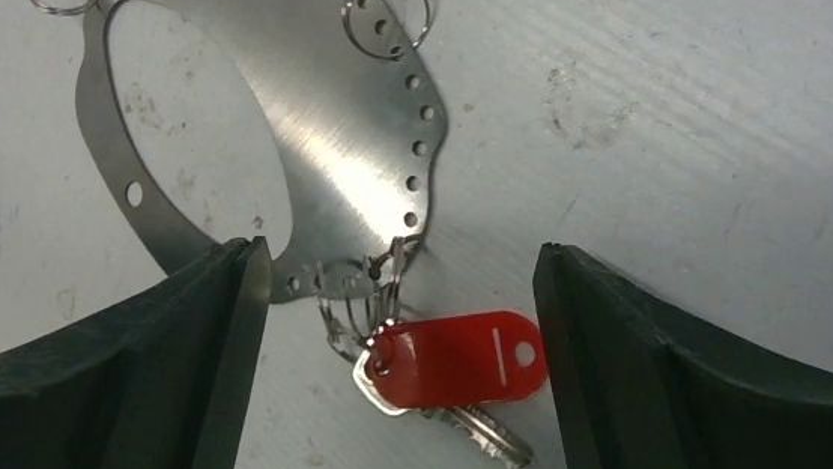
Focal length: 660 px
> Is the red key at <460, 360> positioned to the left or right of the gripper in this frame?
Right
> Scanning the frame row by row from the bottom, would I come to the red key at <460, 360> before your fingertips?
Yes
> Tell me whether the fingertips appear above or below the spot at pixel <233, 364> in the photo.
Above
